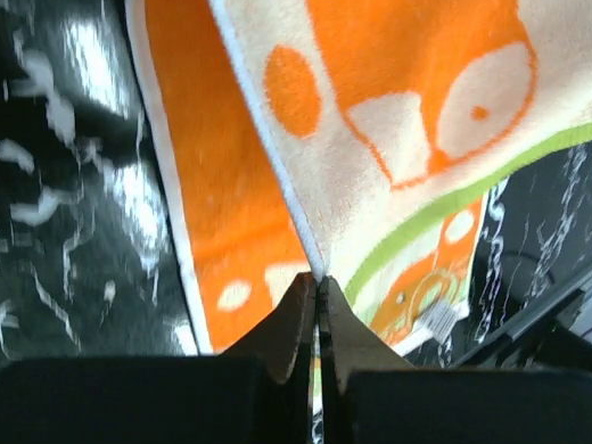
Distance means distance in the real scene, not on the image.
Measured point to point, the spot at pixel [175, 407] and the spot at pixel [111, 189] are 163 mm apart.
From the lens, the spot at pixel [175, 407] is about 33 mm away.
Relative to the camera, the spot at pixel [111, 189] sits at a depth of 180 mm.
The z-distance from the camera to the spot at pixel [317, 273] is 136 mm.
